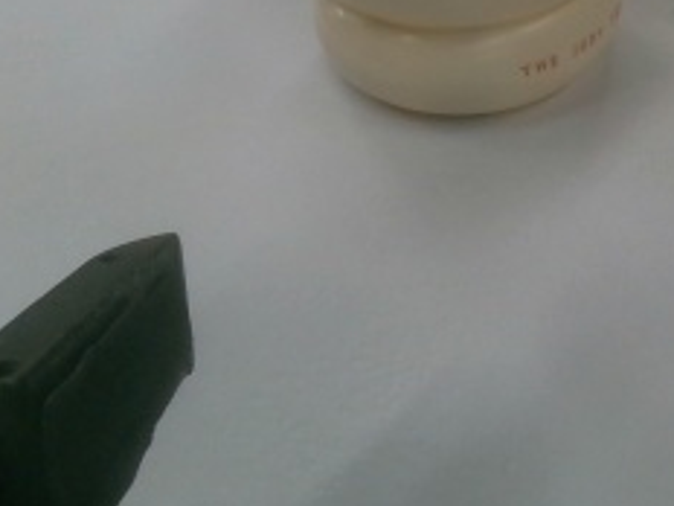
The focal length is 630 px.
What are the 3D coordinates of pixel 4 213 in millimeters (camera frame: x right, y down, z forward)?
(-106, -13, 213)

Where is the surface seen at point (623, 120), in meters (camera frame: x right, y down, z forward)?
(0.090, -0.041, 0.187)

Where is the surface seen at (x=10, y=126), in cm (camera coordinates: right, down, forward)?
(-11.9, -4.7, 24.1)

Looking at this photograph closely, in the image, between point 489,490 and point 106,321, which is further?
point 489,490

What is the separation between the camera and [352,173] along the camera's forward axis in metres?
0.20

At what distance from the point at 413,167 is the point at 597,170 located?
5.5 centimetres

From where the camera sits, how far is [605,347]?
145mm

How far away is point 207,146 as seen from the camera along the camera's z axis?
0.704 ft

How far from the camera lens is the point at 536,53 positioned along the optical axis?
0.17 meters

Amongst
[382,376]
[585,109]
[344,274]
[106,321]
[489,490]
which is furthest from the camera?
[585,109]

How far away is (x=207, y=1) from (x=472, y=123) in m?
0.14

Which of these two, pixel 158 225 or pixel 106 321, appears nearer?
pixel 106 321

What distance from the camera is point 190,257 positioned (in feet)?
0.61

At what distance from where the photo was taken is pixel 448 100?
0.19m

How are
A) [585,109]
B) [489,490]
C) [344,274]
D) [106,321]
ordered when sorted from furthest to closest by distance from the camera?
[585,109], [344,274], [489,490], [106,321]

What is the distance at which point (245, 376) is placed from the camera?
160mm

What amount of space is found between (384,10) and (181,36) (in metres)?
0.12

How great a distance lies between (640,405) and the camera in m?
0.14

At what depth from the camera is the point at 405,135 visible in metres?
0.20

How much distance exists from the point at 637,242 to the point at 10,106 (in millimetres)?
228

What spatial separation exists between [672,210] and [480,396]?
76 mm

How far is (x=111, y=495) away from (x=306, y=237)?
0.372 ft

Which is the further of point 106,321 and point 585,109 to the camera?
point 585,109
